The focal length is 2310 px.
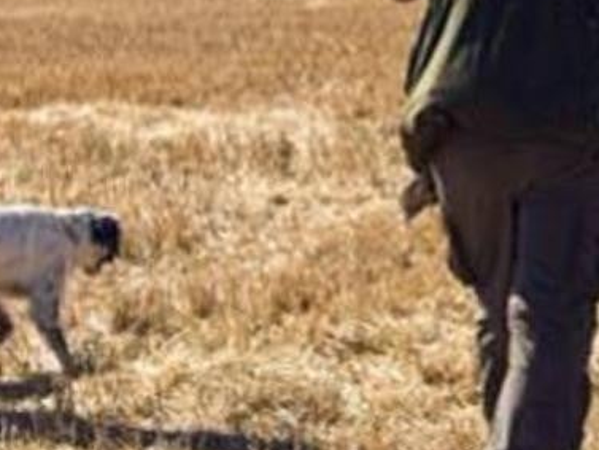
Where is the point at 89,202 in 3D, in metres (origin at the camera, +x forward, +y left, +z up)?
(11.73, 1.04, 0.11)

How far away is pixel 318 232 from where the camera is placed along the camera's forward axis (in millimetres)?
10889

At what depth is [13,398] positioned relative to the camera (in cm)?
787

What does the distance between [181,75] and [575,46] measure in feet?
41.6

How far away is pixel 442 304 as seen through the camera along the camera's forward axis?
358 inches

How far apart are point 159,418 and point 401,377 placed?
0.90 m

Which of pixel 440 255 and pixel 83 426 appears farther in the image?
pixel 440 255

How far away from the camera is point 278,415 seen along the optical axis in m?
7.54

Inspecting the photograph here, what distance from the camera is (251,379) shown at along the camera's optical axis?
26.2ft

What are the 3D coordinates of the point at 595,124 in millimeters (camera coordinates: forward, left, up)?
(5341, -686, 231)

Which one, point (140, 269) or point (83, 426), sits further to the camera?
point (140, 269)

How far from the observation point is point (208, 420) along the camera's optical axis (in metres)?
7.49

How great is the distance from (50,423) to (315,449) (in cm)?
89

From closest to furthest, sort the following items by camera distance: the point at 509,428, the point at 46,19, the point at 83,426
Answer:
the point at 509,428 < the point at 83,426 < the point at 46,19

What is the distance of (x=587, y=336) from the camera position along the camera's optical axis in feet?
18.2

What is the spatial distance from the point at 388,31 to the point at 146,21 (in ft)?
12.4

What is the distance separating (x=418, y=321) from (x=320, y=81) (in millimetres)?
8527

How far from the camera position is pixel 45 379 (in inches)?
323

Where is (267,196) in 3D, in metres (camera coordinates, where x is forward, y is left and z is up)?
(11.98, 0.16, 0.15)

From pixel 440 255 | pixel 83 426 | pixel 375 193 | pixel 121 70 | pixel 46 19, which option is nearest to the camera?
pixel 83 426

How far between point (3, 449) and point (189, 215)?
14.4 feet

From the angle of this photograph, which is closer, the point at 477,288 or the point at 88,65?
the point at 477,288

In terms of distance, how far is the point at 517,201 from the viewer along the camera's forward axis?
5528 millimetres
